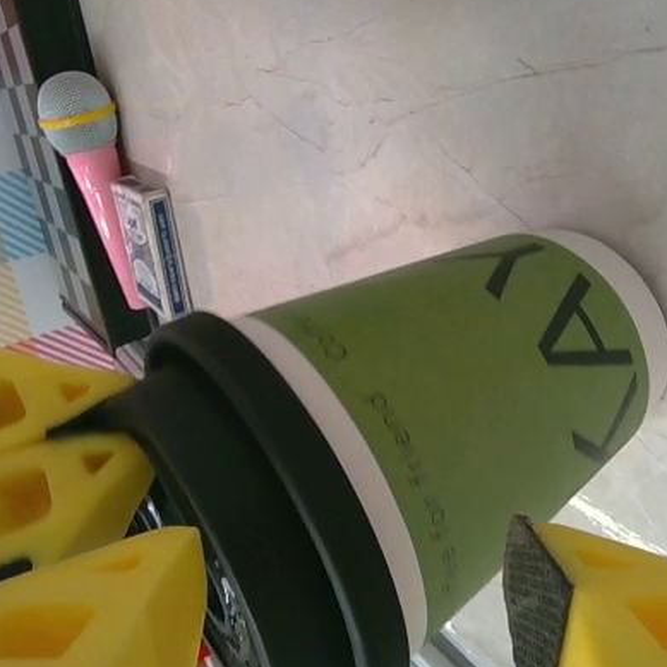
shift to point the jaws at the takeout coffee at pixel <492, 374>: right by 0.027 m, up by 0.001 m
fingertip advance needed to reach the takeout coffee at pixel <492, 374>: 0.046 m
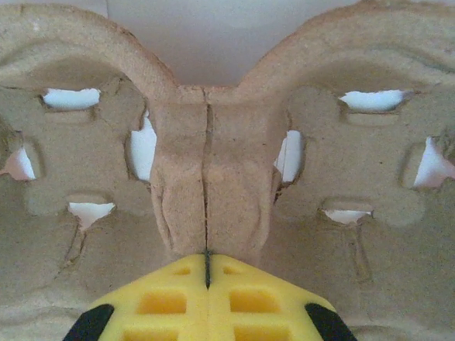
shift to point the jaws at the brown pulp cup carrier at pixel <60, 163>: left by 0.061 m, up by 0.014 m
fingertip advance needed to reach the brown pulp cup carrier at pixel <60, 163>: 0.044 m
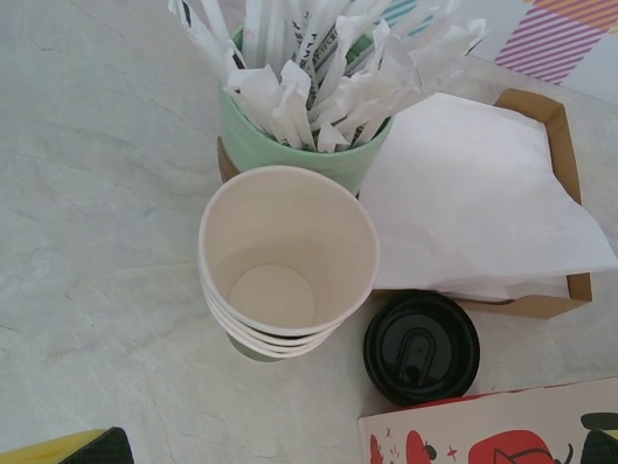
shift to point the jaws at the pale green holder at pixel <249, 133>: left by 0.055 m, up by 0.037 m
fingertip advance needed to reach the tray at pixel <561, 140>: 0.396 m
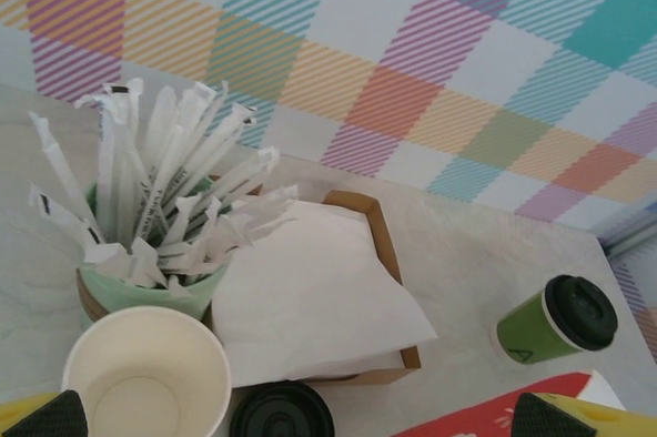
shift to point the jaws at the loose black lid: left by 0.012 m, down by 0.238 m
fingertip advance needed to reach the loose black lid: 0.204 m
